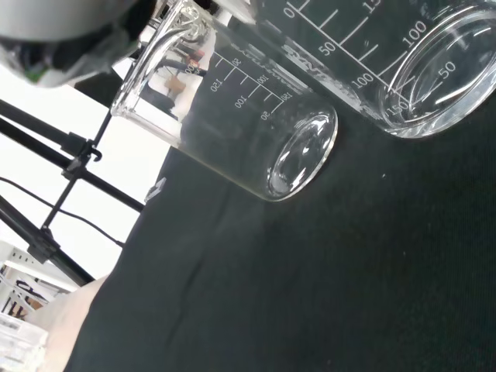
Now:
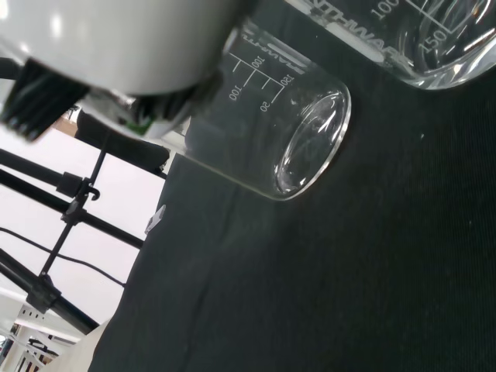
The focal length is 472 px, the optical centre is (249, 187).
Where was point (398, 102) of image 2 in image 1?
[372, 139]
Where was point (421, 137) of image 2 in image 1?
[383, 176]
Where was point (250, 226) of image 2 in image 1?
[242, 217]
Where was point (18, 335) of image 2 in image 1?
[6, 275]
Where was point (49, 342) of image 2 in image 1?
[35, 285]
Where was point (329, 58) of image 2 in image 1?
hidden
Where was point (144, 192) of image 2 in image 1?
[140, 150]
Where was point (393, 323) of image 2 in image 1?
[341, 319]
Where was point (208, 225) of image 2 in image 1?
[204, 207]
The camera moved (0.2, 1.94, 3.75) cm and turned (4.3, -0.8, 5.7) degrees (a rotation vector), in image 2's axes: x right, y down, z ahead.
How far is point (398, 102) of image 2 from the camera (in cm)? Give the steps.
Match in image 1: (372, 139)
Lens distortion: small
Corrected for the turn = (372, 139) rotated by (-4.3, 0.8, -5.7) degrees = (375, 162)
Disparity in y = 162 - 102 = 60 px
Pixels from centre = 162 - 187 = -25 px
Depth = (focal length × move down - pixels from centre × move ahead) / disparity = (472 × 1.94 - (-25) × 3.75) / 60 = (915.68 - (-93.75)) / 60 = 1009.43 / 60 = 16.8 cm
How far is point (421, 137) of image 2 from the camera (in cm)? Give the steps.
Match in image 1: (383, 176)
Lens distortion: small
Corrected for the turn = (383, 176) rotated by (-4.3, 0.8, -5.7) degrees = (390, 198)
Disparity in y = 198 - 137 = 61 px
Pixels from centre = 198 - 187 = 11 px
Depth = (focal length × move down - pixels from centre × move ahead) / disparity = (472 × 1.94 - 11 × 3.75) / 61 = (915.68 - 41.25) / 61 = 874.43 / 61 = 14.3 cm
